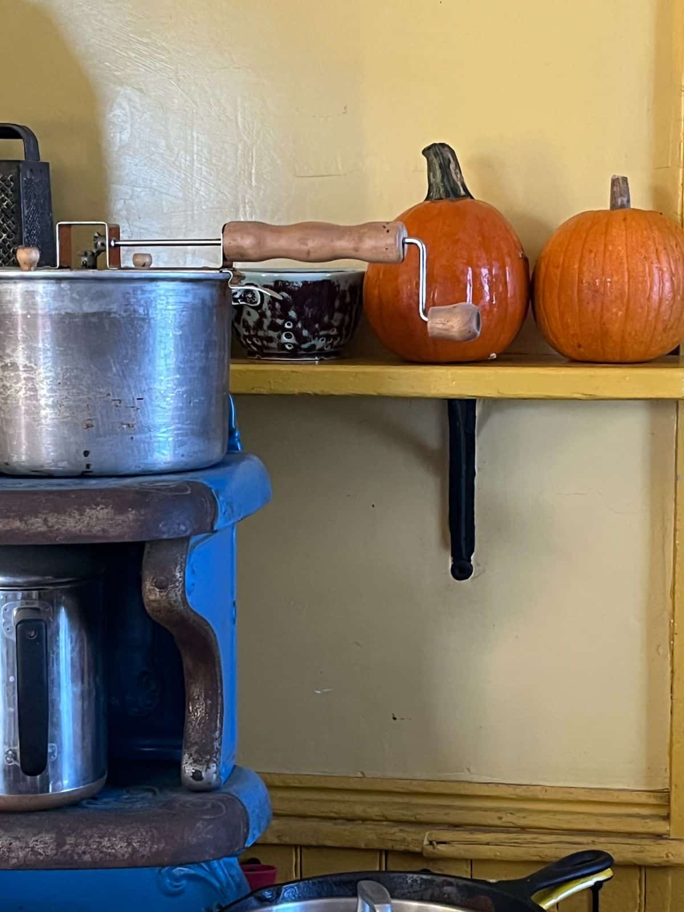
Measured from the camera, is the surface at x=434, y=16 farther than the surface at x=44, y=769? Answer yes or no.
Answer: Yes.
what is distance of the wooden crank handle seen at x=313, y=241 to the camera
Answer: Roughly 1.33 m from the viewpoint.
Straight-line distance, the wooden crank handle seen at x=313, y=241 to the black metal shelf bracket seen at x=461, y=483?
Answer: Estimated: 0.35 m.
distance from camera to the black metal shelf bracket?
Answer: About 1.61 m.
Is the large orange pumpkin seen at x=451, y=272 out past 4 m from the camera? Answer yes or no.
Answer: No.
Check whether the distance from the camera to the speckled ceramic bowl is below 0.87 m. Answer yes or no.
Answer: No.
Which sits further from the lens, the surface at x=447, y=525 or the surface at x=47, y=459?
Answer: The surface at x=447, y=525, it's more distant.
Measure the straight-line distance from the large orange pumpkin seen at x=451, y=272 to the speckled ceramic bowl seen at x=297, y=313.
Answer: Roughly 0.14 m.
